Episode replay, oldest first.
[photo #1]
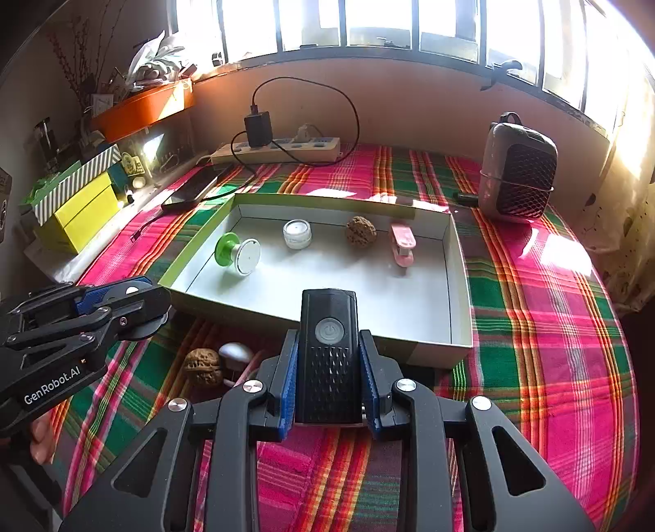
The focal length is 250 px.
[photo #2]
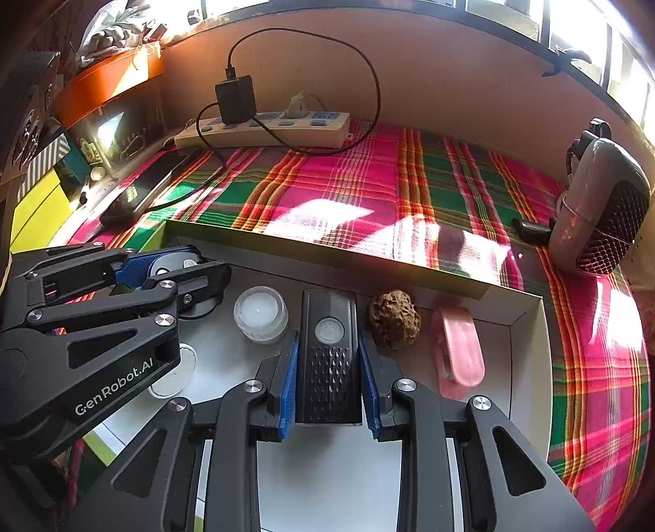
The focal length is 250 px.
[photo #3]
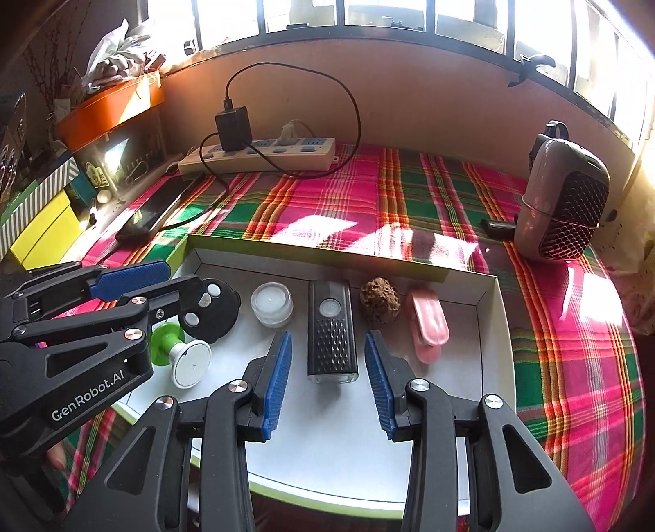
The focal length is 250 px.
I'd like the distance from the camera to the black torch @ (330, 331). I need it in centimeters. approximately 13.9 cm
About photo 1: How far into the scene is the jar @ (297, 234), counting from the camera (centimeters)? approximately 23.7 cm
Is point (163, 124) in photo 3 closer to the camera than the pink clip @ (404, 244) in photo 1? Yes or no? no
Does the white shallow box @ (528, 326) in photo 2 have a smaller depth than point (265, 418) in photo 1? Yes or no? no
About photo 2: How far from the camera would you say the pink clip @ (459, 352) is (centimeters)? approximately 10.0 cm
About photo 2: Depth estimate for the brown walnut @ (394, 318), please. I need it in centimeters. approximately 11.0 cm
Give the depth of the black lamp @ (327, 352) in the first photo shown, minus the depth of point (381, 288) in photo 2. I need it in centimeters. -2.8 cm
